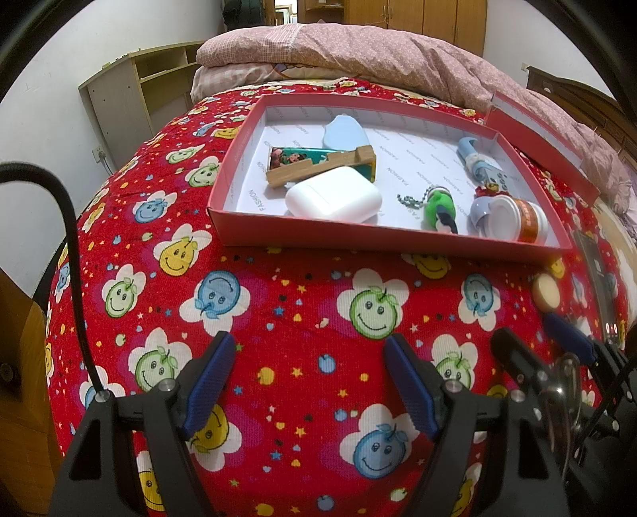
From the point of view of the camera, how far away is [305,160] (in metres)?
0.15

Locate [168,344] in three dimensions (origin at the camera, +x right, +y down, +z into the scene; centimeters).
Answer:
(-7.8, 4.0, 11.6)

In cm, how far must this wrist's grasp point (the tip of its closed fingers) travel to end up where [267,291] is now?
3.3

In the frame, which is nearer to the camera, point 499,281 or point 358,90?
point 499,281

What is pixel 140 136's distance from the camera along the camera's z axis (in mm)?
891

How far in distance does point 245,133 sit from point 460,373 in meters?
0.22

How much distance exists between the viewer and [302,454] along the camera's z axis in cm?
9.1

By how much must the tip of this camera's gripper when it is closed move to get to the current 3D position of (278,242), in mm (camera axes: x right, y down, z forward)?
(-17, -51, 8)

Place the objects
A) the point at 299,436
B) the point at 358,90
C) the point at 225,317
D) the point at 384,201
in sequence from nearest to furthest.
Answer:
the point at 299,436 < the point at 225,317 < the point at 384,201 < the point at 358,90

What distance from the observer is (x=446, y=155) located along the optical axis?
0.20 metres

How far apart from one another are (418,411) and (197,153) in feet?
0.82

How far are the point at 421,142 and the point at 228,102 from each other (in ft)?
1.14

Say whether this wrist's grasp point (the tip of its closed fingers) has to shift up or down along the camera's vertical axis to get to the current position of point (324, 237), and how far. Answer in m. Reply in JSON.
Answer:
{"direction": "up", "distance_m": 0.053}

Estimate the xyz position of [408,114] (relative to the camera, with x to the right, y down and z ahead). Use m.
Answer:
(0.107, -0.169, 0.206)

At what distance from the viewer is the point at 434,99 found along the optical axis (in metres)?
0.50

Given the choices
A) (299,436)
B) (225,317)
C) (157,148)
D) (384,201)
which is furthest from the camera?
(157,148)

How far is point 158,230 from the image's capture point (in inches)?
5.98

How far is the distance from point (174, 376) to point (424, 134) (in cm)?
31.0

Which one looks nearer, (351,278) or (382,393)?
(382,393)

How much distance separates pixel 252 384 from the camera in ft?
0.36

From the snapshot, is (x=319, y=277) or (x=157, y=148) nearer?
(x=319, y=277)

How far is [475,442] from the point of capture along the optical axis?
0.278ft

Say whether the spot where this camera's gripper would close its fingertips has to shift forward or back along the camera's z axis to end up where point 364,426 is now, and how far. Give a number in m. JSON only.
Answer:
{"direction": "back", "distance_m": 0.033}

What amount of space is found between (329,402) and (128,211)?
205 mm

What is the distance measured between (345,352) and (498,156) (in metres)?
0.29

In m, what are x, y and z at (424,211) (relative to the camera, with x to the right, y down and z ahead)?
(0.084, -0.044, 0.158)

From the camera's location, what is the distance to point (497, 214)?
0.13 meters
